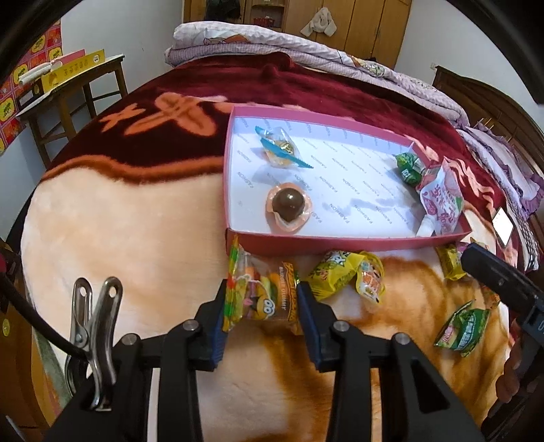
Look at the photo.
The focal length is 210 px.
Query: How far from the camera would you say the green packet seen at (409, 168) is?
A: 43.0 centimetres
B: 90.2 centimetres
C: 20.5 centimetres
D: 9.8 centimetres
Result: C
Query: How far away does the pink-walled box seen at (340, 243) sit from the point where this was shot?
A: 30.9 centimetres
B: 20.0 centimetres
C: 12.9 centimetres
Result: C
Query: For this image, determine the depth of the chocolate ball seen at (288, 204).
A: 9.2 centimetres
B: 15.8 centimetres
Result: B
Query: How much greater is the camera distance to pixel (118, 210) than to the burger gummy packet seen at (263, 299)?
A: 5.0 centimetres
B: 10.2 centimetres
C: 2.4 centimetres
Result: A
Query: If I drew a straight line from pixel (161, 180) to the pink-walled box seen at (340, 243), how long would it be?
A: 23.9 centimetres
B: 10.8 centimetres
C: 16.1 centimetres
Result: C
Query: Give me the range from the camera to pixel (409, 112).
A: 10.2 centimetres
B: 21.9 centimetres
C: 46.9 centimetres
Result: C
